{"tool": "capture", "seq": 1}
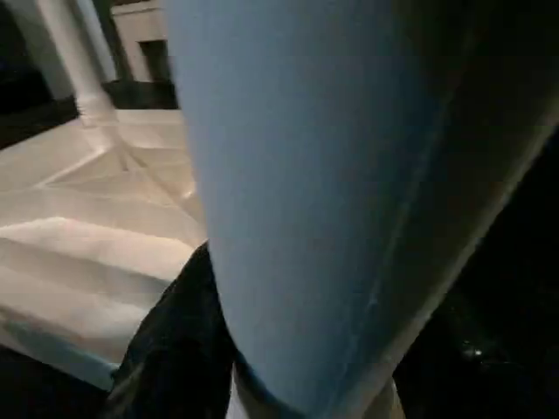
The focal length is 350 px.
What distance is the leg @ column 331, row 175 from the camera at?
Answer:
4.2cm
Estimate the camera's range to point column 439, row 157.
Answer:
3.9cm
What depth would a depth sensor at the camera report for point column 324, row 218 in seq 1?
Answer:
4.5cm
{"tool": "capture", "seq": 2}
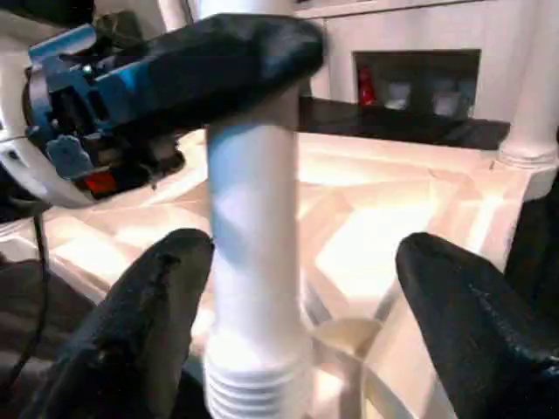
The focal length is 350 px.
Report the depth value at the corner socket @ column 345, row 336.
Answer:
22.0cm
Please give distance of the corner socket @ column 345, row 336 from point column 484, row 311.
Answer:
16.7cm
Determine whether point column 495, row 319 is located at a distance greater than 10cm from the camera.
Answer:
No
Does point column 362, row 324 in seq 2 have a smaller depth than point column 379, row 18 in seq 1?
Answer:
No
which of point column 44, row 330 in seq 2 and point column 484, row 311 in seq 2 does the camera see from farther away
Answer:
Point column 44, row 330 in seq 2
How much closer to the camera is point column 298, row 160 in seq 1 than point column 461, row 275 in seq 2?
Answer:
3.0cm
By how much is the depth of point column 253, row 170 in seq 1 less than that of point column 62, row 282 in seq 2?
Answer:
32.3cm
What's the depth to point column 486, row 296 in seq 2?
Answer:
6.7cm
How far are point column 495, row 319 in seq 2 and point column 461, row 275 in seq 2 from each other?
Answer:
1.2cm
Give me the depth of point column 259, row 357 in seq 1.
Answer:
6.8cm
